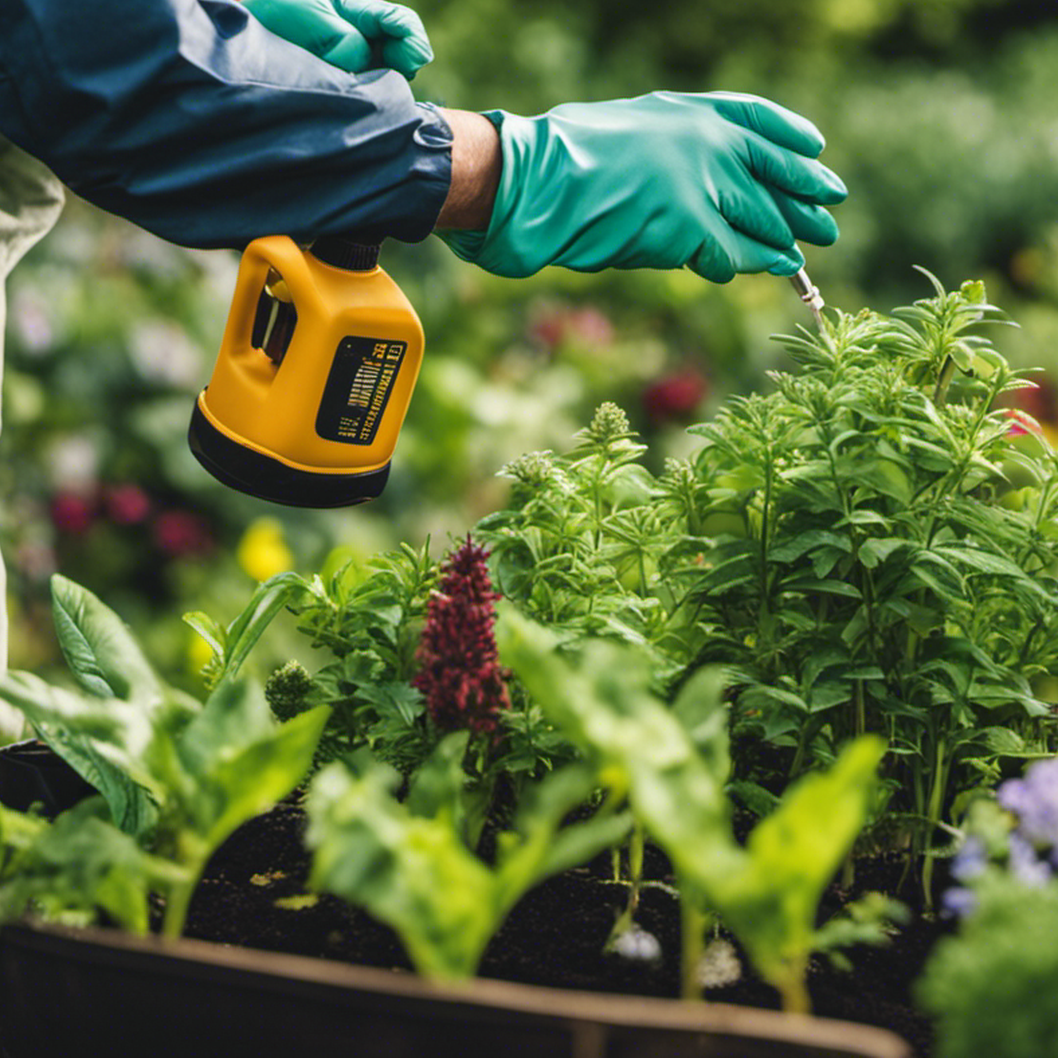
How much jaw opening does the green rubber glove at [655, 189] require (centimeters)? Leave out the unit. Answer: 9.9
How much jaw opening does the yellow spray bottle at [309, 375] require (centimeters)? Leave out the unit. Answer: 10.4
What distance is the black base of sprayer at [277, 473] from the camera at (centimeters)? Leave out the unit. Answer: 111.3
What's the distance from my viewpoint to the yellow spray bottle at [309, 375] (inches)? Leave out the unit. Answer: 43.1
